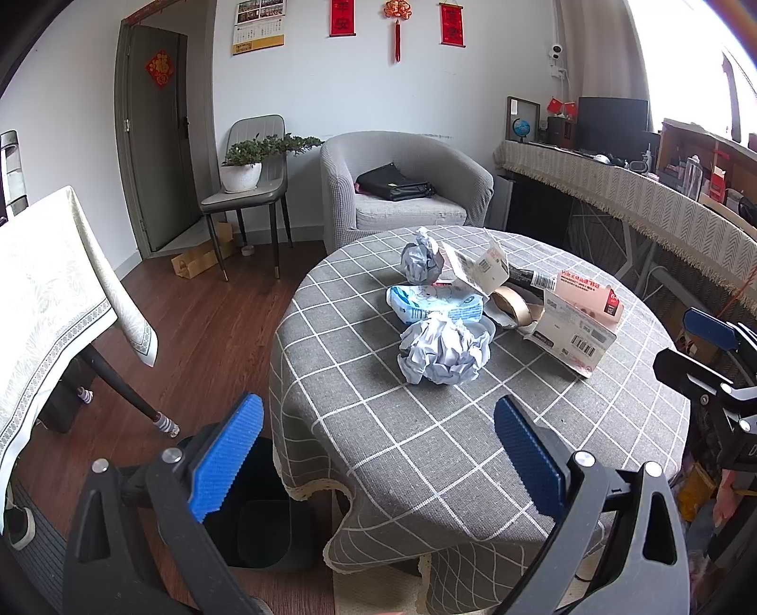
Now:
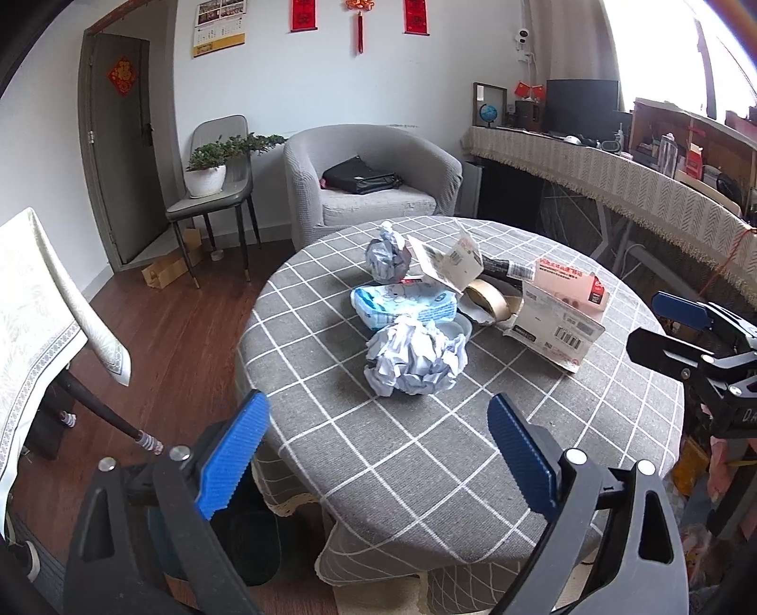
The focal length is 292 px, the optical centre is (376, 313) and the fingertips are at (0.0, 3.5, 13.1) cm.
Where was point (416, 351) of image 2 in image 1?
[446, 343]
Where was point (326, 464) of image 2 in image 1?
[357, 439]
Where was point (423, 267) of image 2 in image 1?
[455, 271]
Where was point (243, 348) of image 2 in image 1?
[282, 333]
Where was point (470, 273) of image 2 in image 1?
[497, 280]
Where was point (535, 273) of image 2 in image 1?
[556, 283]
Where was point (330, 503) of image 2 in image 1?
[356, 474]
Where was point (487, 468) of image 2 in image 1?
[502, 454]
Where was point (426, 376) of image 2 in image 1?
[452, 367]
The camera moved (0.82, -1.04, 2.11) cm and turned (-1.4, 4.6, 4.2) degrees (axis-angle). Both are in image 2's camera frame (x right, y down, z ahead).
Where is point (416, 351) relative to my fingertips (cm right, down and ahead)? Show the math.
Same point in image 1: (446, 343)
Lens distortion: small
Without the rotation = (446, 343) rotated by (1.4, -4.6, -4.2) degrees = (423, 331)
Parallax in y = 331 - 351 = -20 px
Pixels from centre = 331 - 313 = 18 px
Depth = (focal length · move down - pixels from centre · move ahead) / parallax = (292 · (-1.04) - 18 · 2.11) / (-20) = (-303.68 - 37.98) / (-20) = -341.66 / (-20) = 17.1 cm
Right of the camera = (x - centre x) · depth / focal length = (416 - 376) · 17.1 / 292 = 2.3 cm
Down from the camera = (y - centre y) · depth / focal length = (351 - 313) · 17.1 / 292 = 2.2 cm
Offset = (right, down, depth) - fingertips = (2.3, 2.2, 17.1) - (0.0, 3.5, 13.1) = (2.3, -1.3, 4.0) cm
Between the fingers? no
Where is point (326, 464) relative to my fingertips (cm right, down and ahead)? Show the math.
Same point in image 1: (357, 439)
Lens distortion: too large to triangulate
Depth ≈ 14.7 cm
Right of the camera ≈ -2.8 cm
Down from the camera ≈ 8.5 cm
Offset = (right, down, depth) - fingertips = (-2.8, 8.5, 14.7) - (0.0, 3.5, 13.1) = (-2.8, 5.0, 1.6) cm
Between the fingers? no
